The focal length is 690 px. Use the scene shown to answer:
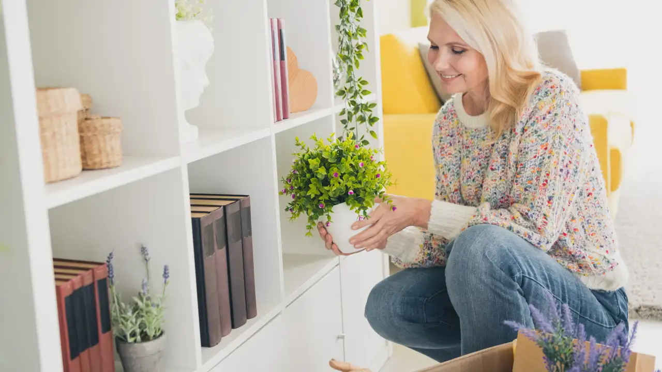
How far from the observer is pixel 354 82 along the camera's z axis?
1.78 metres

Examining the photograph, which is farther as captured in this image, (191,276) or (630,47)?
(630,47)

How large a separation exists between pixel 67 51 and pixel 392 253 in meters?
0.91

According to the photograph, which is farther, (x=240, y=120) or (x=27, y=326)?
(x=240, y=120)

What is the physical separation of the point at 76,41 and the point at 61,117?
0.74 feet

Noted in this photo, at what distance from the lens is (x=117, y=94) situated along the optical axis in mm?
1090

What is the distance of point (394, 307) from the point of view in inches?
63.5

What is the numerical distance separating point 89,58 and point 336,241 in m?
0.66

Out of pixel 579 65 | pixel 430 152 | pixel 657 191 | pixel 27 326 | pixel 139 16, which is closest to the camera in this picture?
pixel 27 326

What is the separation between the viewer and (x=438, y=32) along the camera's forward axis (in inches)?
60.7

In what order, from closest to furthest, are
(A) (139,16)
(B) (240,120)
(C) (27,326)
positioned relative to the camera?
(C) (27,326), (A) (139,16), (B) (240,120)

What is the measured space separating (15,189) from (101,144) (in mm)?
209

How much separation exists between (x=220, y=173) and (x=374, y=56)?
73 centimetres

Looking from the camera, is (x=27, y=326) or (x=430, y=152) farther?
(x=430, y=152)

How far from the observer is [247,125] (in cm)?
141

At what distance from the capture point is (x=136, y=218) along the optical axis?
110 centimetres

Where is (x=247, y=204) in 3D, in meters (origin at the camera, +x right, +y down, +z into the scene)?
(-0.16, 0.04, 1.36)

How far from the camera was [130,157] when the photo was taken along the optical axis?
1089mm

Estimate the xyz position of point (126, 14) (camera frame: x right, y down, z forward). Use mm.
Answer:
(-315, -265, 1064)

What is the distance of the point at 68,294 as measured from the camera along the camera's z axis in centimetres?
94

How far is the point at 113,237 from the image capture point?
1110 mm

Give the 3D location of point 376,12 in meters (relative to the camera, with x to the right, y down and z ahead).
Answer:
(0.13, -0.49, 1.97)

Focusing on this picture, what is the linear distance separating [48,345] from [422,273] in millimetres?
1007
